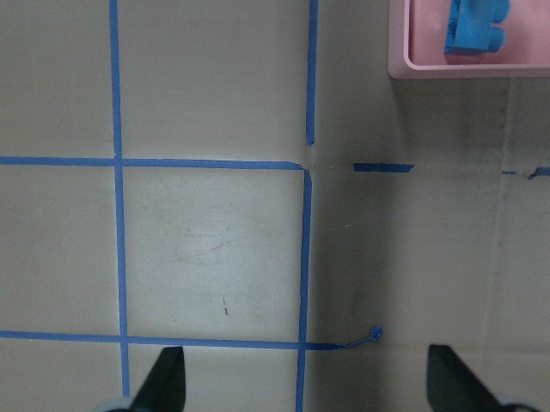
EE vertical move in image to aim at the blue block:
up
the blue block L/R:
right
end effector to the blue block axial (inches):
11.9
